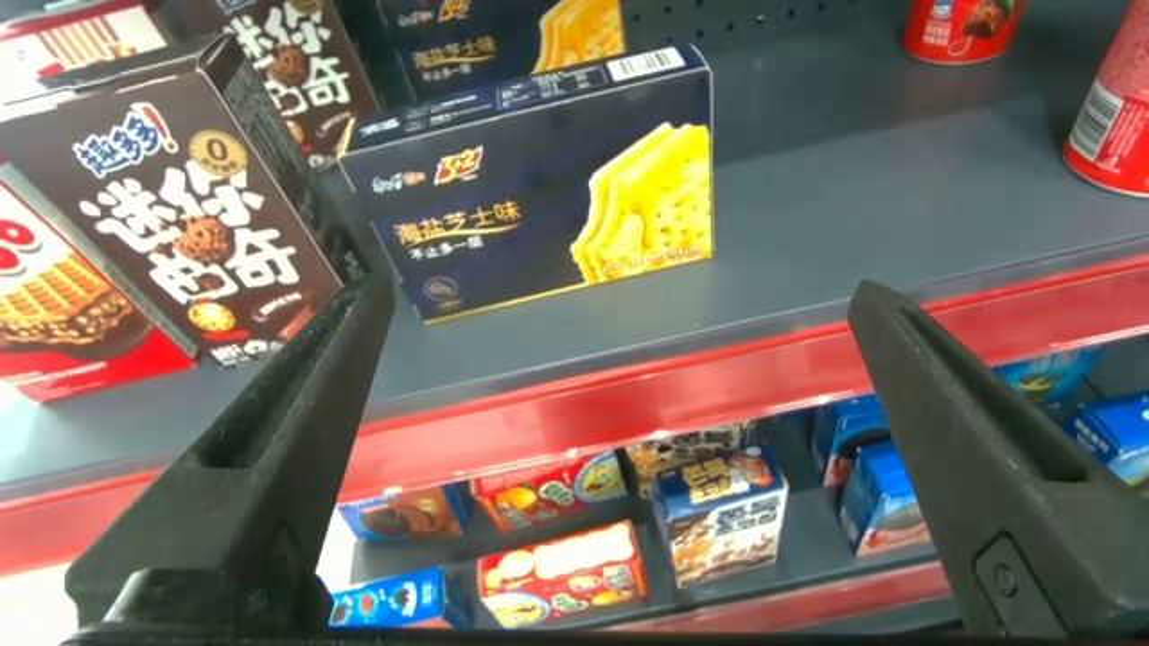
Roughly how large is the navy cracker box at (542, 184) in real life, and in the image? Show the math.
Actual size ≈ 16.2 cm
Edges: (370, 224), (710, 146)
Size in the image = √((710 - 370)² + (224 - 146)²) = 349 px
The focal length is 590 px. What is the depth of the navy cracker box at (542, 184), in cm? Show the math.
Distance from the camera = focal length × actual size / size in the image = 590 × 16.2 / 349 = 27.4 cm
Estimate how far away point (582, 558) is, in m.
0.554
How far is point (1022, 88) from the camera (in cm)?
36.8
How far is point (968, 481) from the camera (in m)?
0.087
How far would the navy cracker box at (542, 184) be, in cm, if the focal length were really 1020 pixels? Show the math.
Distance from the camera = focal length × actual size / size in the image = 1020 × 16.2 / 349 = 47.3 cm
